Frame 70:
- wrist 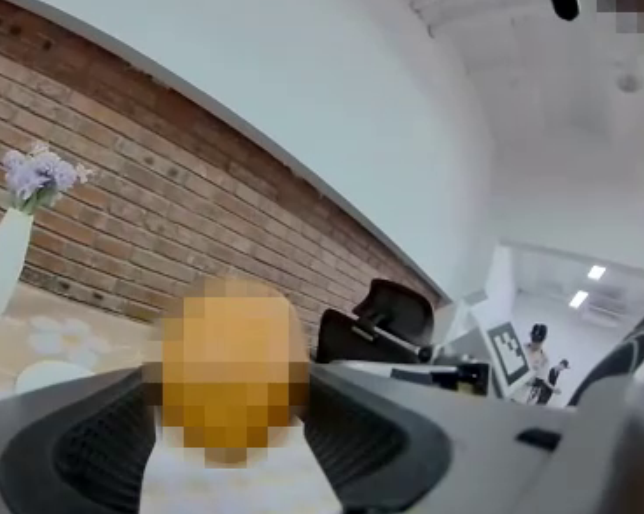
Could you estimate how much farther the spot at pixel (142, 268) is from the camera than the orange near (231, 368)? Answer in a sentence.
The spot at pixel (142, 268) is farther from the camera than the orange near (231, 368) by 61.5 centimeters.
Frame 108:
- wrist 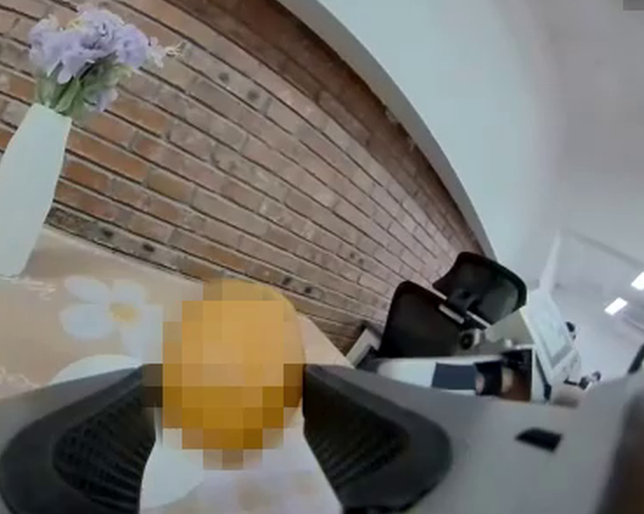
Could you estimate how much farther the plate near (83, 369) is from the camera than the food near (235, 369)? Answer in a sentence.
With the food near (235, 369) set to zero depth, the plate near (83, 369) sits at 8.2 centimeters.
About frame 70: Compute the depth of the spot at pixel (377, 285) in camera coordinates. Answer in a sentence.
The spot at pixel (377, 285) has a depth from the camera of 115.7 centimeters.
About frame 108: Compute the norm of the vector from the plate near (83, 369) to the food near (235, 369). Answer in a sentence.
The real-world distance between the plate near (83, 369) and the food near (235, 369) is approximately 21.3 centimeters.
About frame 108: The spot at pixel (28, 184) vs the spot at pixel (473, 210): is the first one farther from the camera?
no
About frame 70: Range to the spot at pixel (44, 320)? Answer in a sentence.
The image puts the spot at pixel (44, 320) at a depth of 33.7 centimeters.
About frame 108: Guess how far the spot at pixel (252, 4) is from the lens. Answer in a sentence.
The camera's distance to the spot at pixel (252, 4) comes out to 47.0 centimeters.
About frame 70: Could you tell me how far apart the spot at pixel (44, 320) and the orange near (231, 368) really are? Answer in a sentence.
The Euclidean distance from the spot at pixel (44, 320) to the orange near (231, 368) measures 58.1 centimeters.
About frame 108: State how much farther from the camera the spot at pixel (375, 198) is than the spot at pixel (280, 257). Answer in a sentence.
The depth of the spot at pixel (375, 198) minus the depth of the spot at pixel (280, 257) comes out to 15.0 centimeters.
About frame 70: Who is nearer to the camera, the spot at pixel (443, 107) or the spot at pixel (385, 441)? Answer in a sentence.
The nearer to the camera, of the spot at pixel (443, 107) and the spot at pixel (385, 441), is the spot at pixel (385, 441).
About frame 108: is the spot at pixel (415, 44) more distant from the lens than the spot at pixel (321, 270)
no
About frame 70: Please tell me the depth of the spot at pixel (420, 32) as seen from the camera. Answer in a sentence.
The distance from the camera to the spot at pixel (420, 32) is 134.9 centimeters.
